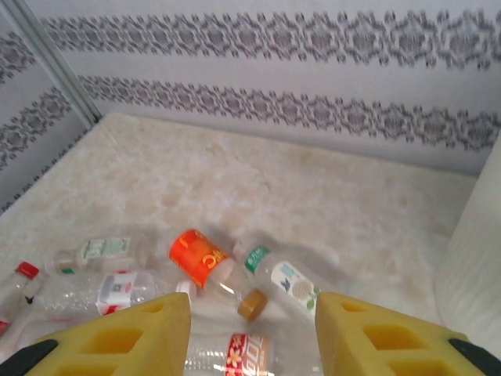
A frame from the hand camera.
(1) Is it wrong to say that the orange-label bottle seen at [196, 257] sits left of the green-label bottle seen at [285, 278] from the camera's point of view?
A) yes
B) no
Solution: B) no
(2) From the camera's angle, does the orange-label bottle seen at [196, 257] head right if it's pushed away from the green-label bottle seen at [285, 278]?
A) no
B) yes
Solution: A) no
